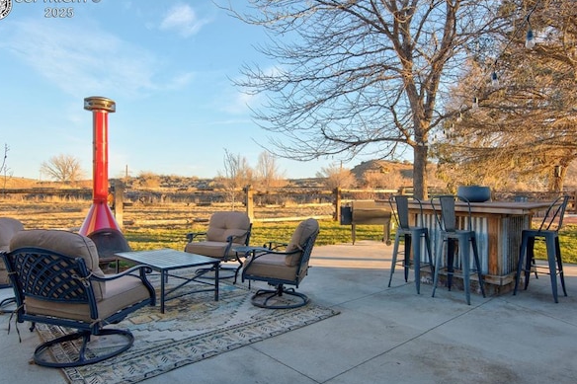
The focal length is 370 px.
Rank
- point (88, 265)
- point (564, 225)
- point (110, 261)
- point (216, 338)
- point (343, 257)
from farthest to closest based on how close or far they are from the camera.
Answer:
1. point (564, 225)
2. point (343, 257)
3. point (110, 261)
4. point (216, 338)
5. point (88, 265)

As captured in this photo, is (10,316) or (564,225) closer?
(10,316)

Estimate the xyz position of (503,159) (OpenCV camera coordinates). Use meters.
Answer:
(5.02, -0.76, 8.68)

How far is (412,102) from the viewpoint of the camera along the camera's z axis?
727cm

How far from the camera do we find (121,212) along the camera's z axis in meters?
7.16

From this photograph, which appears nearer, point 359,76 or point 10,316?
point 10,316

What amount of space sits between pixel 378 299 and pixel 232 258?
1.92m

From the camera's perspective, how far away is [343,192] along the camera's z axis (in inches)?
480

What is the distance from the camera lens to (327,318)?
3383mm

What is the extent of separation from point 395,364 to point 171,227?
8217 millimetres

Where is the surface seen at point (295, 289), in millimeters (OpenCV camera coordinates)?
(87, 1147, 4371)

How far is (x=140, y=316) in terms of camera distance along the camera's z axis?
339cm

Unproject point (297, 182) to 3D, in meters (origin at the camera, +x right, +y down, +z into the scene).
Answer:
(0.84, -0.87, 33.26)

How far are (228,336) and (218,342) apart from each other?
13 centimetres

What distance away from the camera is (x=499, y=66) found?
21.6ft

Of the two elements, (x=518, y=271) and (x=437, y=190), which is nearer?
(x=518, y=271)

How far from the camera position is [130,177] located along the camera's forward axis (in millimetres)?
26746

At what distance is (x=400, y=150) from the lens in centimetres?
782

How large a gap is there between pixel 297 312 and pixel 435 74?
17.4 feet

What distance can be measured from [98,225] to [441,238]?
174 inches

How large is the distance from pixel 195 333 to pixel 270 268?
1.03 meters

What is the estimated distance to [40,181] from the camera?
20.3 metres

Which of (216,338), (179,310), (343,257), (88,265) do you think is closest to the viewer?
(88,265)
